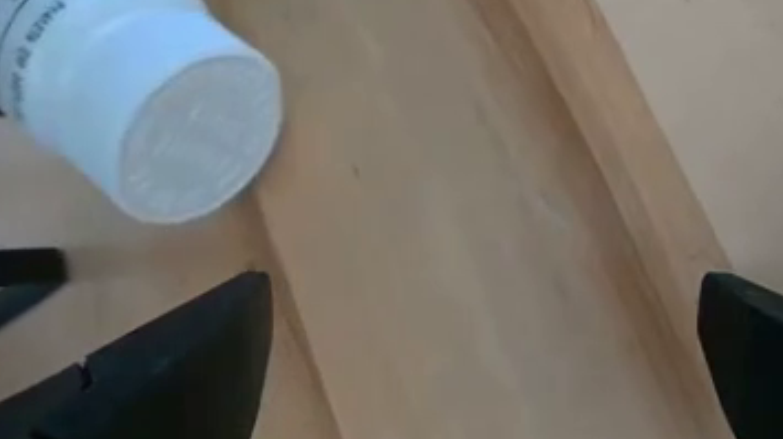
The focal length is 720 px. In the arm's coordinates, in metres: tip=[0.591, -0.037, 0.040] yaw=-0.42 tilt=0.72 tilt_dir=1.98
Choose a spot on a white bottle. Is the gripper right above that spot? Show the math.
White bottle: pixel (95, 49)
Where the gripper would land: (577, 290)
Error right in the image ≈ -0.081 m
Error up in the image ≈ 0.047 m
Image right, in the arm's axes = (cos(yaw), sin(yaw)) = (cos(-0.42), sin(-0.42)) = (0.913, -0.408)
Image up, in the arm's axes = (-sin(yaw), cos(yaw)) = (0.408, 0.913)
Move = error right · image right + error up · image up = -0.081 · (0.913, -0.408) + 0.047 · (0.408, 0.913) = (-0.055, 0.076) m
New position = tip + move = (0.591, -0.037) + (-0.055, 0.076) = (0.536, 0.039) m
Length of the move = √((-0.055)² + 0.076²) = 0.094 m
Lined up (within 0.02 m)? 0.094 ≥ 0.02, so no
